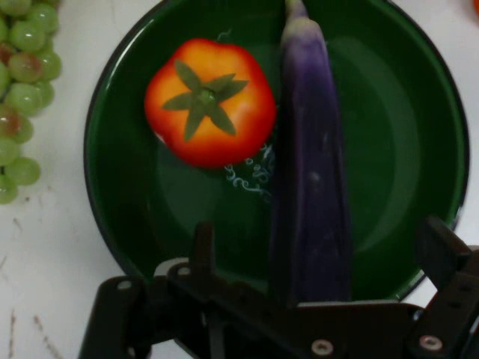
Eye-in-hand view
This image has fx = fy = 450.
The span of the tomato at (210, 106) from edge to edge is 2.8 inches.
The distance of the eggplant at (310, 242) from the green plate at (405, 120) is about 4.0 inches.
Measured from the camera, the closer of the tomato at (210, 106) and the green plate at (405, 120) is the tomato.
